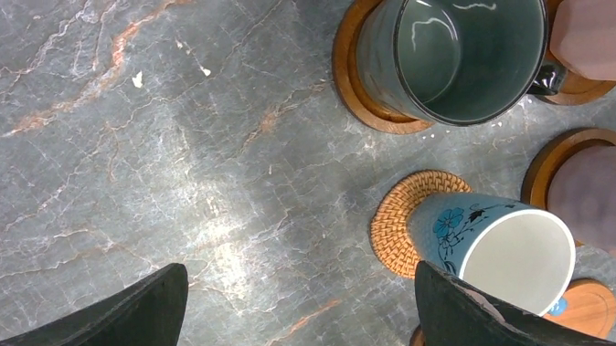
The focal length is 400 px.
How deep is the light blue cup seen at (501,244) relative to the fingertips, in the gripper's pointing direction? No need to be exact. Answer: Looking down the gripper's axis, the fingertips are behind the light blue cup seen at (501,244) by 0.08 m.
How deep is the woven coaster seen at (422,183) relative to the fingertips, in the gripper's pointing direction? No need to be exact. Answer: Looking down the gripper's axis, the fingertips are behind the woven coaster seen at (422,183) by 0.15 m.
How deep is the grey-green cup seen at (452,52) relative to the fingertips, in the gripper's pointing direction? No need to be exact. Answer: Looking down the gripper's axis, the fingertips are behind the grey-green cup seen at (452,52) by 0.20 m.
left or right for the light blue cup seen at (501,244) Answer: To reach the light blue cup seen at (501,244), the hand has to go right.
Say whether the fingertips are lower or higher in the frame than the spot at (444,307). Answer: In the frame, the fingertips appear higher than the spot at (444,307).
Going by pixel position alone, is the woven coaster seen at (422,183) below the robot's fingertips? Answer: No.
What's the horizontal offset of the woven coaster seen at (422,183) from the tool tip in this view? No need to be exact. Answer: The off-center distance of the woven coaster seen at (422,183) from the gripper centerline is 0.10 m to the right.
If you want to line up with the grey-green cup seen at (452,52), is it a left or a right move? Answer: With the gripper as reference, the grey-green cup seen at (452,52) sits to the right.
